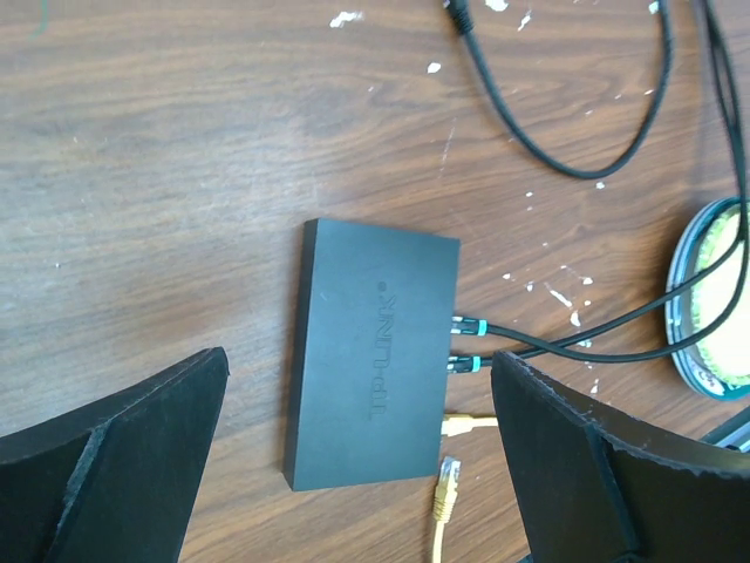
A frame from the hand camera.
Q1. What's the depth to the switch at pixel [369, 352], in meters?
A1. 0.278 m, roughly.

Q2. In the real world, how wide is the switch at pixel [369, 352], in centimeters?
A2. 10.0 cm, roughly.

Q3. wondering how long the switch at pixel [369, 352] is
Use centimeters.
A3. close to 15.7 cm

